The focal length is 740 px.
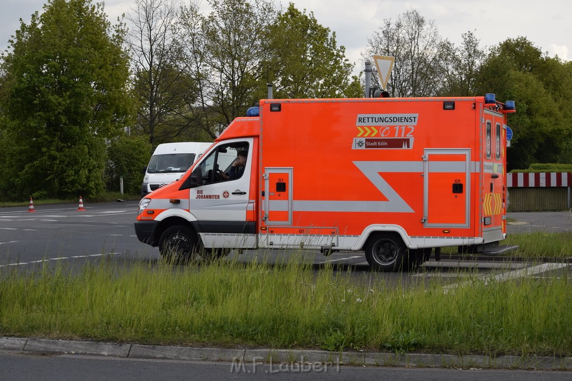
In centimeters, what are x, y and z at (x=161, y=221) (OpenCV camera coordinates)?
(-220, 55, 1312)

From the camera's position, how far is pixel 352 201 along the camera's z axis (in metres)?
11.9

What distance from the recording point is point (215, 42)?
47219 millimetres

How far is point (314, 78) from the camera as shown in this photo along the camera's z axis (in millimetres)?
51125

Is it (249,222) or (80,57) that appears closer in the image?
(249,222)

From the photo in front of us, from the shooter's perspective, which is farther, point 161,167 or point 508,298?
point 161,167

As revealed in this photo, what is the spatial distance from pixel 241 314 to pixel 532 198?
21.9 meters

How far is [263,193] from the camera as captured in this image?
12.3 m

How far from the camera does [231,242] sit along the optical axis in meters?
12.6

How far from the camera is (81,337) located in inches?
261

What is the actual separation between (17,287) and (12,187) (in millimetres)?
35767

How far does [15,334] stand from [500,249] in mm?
7940

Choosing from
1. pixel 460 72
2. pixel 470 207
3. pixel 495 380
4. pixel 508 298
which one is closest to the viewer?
pixel 495 380

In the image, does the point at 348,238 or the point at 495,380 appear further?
the point at 348,238

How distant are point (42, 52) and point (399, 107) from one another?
32.1 m

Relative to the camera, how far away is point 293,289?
731 centimetres

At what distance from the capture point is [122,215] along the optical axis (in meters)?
28.3

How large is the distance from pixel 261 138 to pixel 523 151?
60168 mm

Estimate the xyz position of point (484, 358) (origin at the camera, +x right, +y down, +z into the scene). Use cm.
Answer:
(159, 135, 596)

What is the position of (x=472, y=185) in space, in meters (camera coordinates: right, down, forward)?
(2.89, -0.08, 11.51)

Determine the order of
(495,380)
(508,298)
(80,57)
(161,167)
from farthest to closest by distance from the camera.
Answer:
(80,57), (161,167), (508,298), (495,380)

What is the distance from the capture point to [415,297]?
6.89 m

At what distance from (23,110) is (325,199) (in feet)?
104
